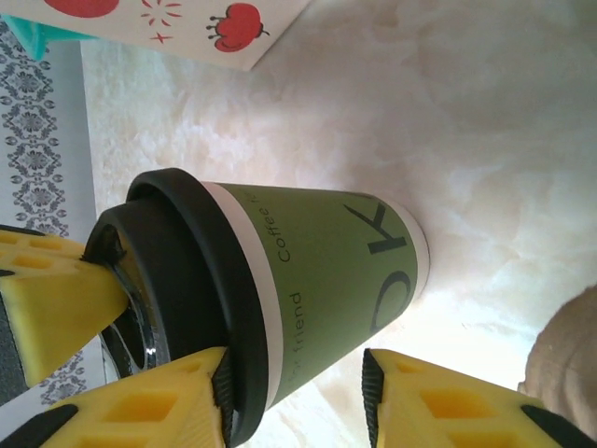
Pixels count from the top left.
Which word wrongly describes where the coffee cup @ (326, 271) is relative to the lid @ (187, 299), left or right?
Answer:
left
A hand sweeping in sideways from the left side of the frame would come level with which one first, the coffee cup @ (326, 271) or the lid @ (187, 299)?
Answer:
the lid
